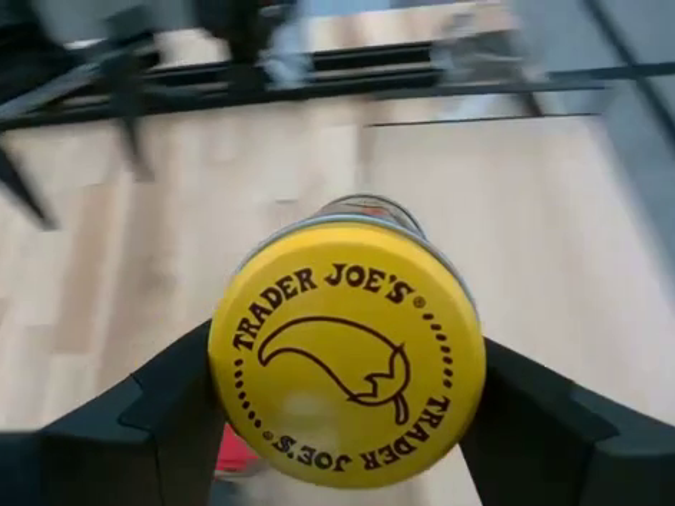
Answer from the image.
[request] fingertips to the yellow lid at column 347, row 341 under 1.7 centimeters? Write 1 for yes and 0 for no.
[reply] 0
